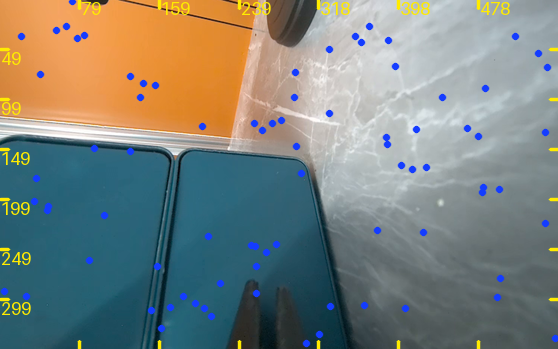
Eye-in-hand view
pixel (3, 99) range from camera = 0.534m
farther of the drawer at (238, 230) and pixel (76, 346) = The drawer at (238, 230)
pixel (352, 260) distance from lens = 0.110m
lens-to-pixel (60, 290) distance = 0.090m
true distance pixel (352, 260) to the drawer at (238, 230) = 0.052m
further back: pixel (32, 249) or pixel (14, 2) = Pixel (14, 2)
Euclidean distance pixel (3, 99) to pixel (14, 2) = 0.257m
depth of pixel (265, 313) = 0.102m
